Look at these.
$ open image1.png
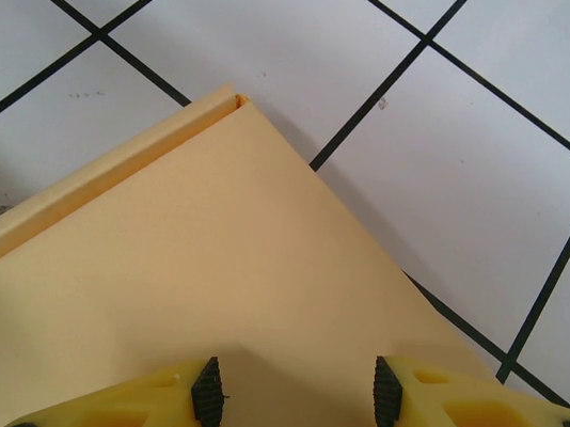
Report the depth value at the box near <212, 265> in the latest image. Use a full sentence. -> Relative to the camera, the box near <212, 265> in the latest image sits at a depth of 4.1 inches.
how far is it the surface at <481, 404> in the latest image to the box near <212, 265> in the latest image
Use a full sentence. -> Taking depth into account, the surface at <481, 404> in the latest image and the box near <212, 265> in the latest image are 2.5 inches apart.
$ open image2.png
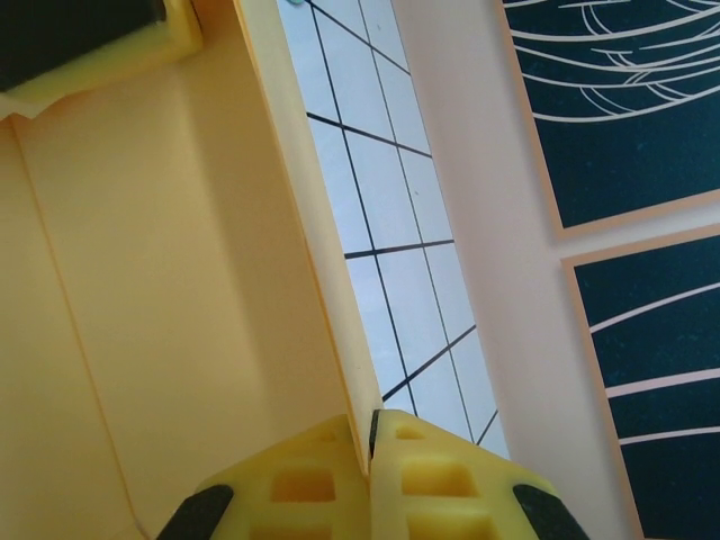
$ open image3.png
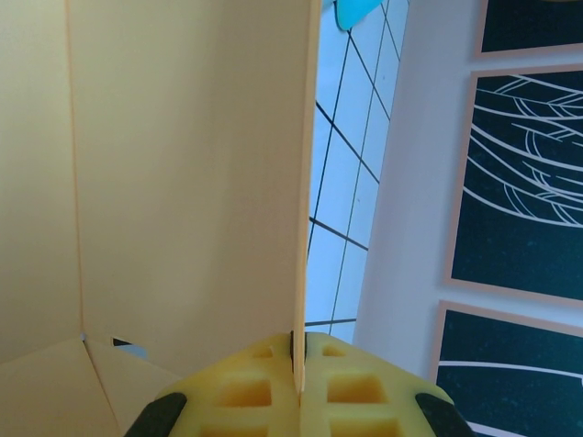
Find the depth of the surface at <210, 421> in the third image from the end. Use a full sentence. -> Along the camera's viewing axis, the surface at <210, 421> in the third image from the end is 3.5 inches out.
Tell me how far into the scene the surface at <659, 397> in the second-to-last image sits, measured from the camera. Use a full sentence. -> The surface at <659, 397> in the second-to-last image lies at roughly 18.2 inches from the camera.
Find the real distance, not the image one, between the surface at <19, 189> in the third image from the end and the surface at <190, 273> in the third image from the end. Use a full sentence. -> The direct distance between the surface at <19, 189> in the third image from the end and the surface at <190, 273> in the third image from the end works out to 3.3 inches.
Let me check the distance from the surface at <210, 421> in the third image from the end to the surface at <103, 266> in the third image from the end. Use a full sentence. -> The Euclidean distance from the surface at <210, 421> in the third image from the end to the surface at <103, 266> in the third image from the end measures 1.7 inches.
